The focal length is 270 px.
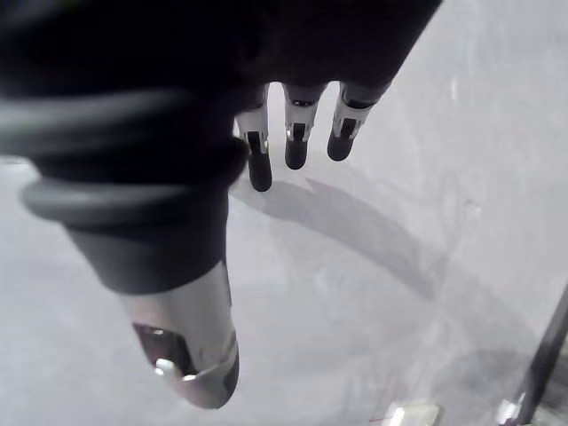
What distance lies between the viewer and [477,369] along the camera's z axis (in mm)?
379

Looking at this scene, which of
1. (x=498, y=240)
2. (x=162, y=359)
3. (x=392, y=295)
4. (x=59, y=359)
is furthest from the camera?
(x=498, y=240)

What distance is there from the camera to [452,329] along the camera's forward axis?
31.6 centimetres

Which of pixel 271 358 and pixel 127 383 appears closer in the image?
pixel 127 383

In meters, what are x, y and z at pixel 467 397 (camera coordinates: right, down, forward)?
(0.280, 0.255, 0.388)

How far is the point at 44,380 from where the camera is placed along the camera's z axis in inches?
5.05

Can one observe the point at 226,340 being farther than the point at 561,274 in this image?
No

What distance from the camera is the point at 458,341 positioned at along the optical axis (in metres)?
0.330

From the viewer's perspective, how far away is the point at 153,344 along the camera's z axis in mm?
63

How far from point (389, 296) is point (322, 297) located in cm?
7.9

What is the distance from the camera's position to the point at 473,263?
0.302 metres

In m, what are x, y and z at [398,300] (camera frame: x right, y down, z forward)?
(0.115, 0.073, 0.252)

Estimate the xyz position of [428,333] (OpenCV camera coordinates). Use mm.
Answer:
(165, 120, 291)

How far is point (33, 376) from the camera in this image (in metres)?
0.125

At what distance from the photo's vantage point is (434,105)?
0.211m

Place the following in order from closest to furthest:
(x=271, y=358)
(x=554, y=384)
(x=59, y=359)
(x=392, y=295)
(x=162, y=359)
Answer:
(x=162, y=359), (x=59, y=359), (x=271, y=358), (x=392, y=295), (x=554, y=384)

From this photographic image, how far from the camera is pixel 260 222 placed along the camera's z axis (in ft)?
0.537

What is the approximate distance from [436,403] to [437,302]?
0.163 meters

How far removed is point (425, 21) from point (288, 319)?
17.8 centimetres

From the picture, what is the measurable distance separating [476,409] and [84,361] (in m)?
0.548

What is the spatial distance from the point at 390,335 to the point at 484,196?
0.175 m

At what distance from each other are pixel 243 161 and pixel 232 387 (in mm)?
70

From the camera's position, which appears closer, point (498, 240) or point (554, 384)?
point (498, 240)
